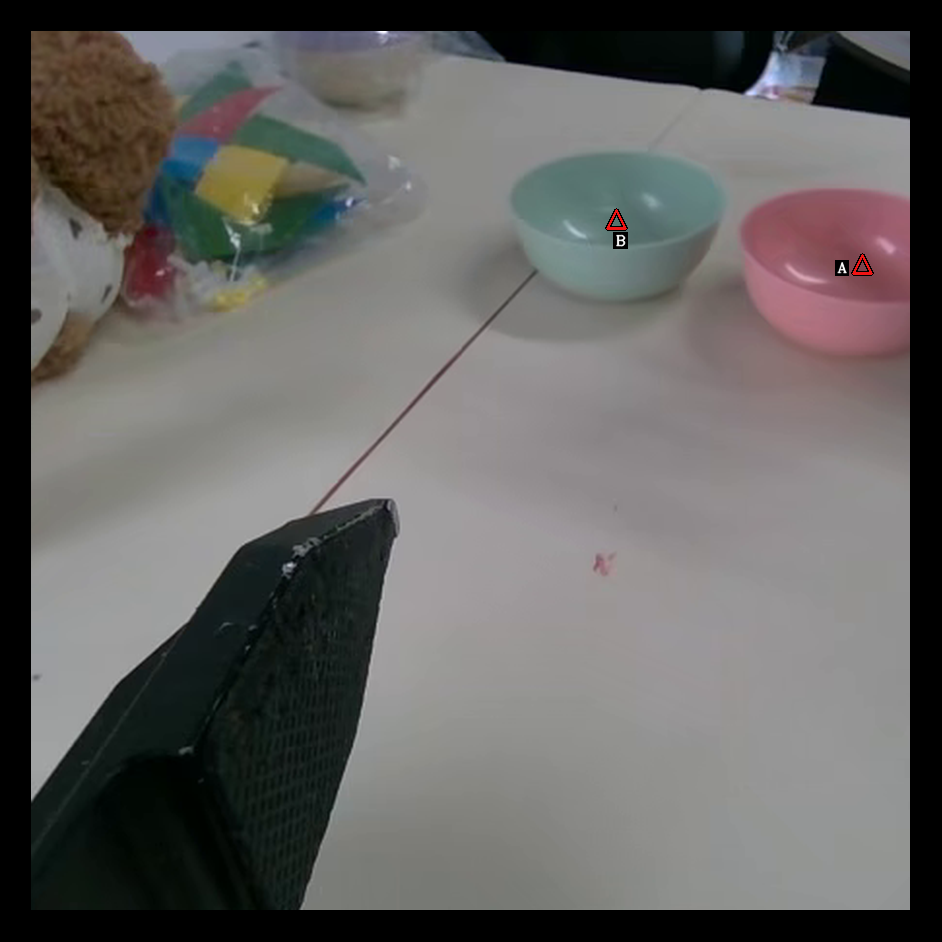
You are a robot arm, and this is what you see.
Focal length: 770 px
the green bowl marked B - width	0.11 m
